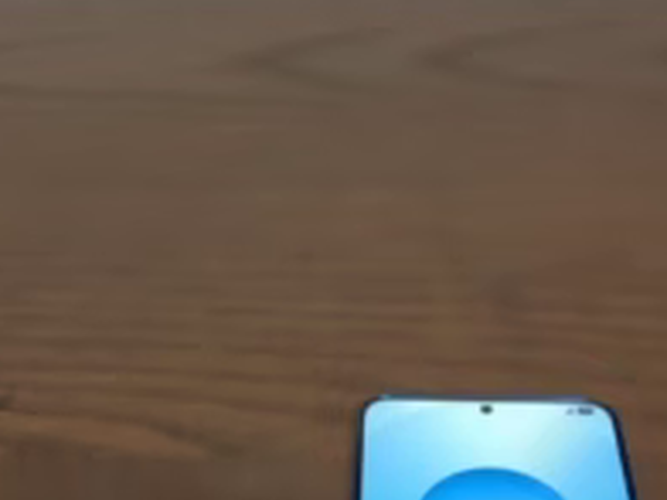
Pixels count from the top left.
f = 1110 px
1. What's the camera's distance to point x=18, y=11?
0.583 m.
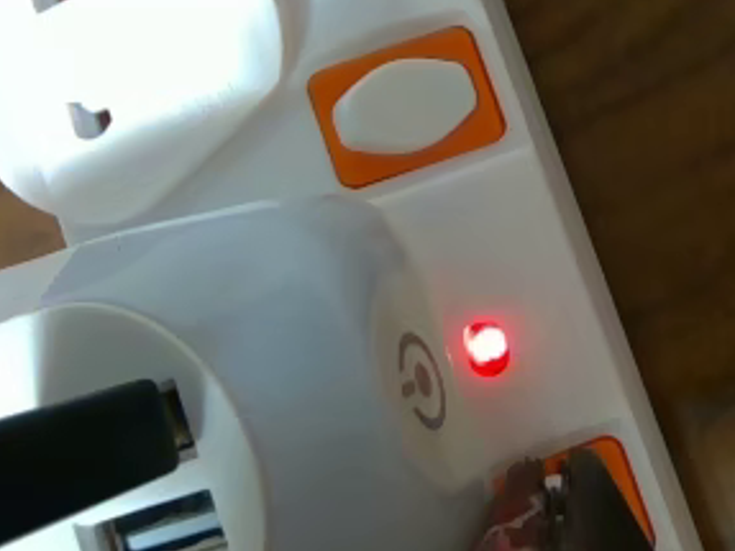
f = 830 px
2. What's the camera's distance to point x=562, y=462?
0.092 m.
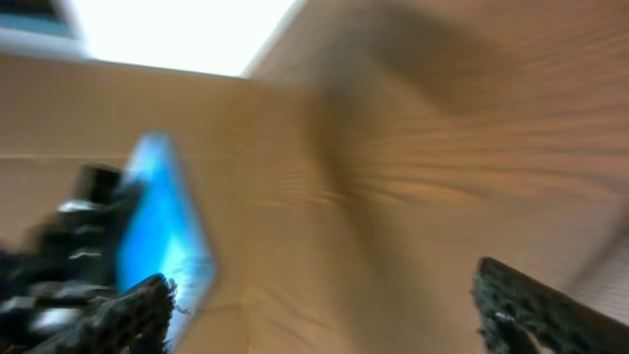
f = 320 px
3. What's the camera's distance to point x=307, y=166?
0.522 m.
